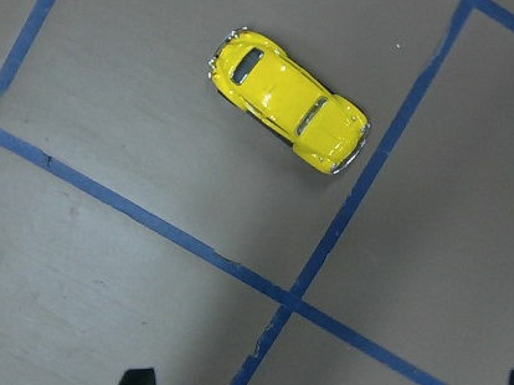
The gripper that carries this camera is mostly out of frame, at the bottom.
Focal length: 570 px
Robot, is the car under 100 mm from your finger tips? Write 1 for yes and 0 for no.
0
